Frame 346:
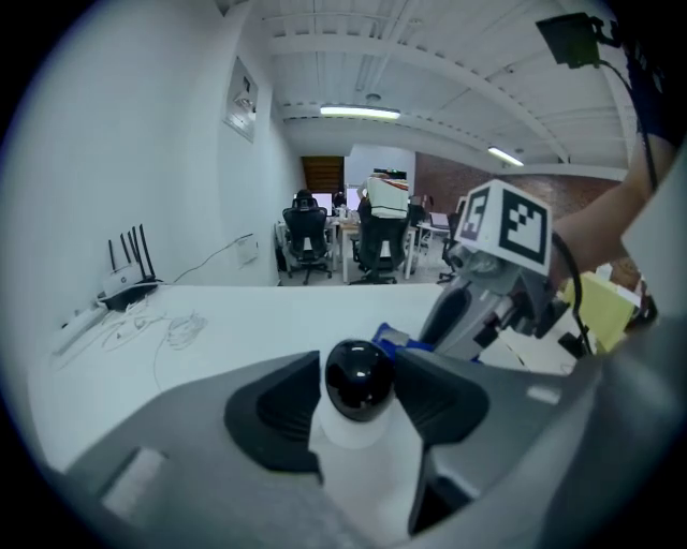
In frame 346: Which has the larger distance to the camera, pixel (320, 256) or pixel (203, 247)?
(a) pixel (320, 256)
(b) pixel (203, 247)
(a)
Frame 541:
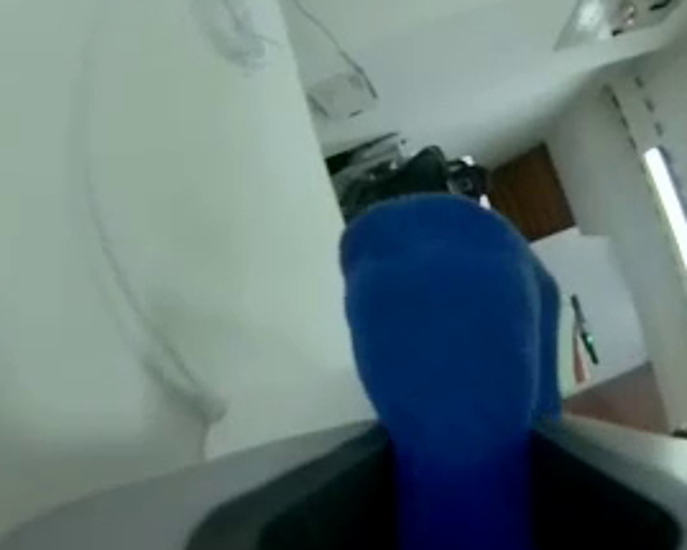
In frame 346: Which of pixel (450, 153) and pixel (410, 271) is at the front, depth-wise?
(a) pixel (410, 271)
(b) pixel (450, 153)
(a)
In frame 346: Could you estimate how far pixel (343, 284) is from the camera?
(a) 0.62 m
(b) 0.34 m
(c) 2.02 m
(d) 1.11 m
(c)
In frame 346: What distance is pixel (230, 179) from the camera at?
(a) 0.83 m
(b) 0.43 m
(a)
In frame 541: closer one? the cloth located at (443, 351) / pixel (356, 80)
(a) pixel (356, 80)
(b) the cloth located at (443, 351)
(b)
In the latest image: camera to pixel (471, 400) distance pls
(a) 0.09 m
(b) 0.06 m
(a)
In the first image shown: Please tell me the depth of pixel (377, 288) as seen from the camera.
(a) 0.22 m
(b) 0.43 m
(b)
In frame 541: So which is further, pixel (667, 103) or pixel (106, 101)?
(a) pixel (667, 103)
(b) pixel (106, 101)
(a)
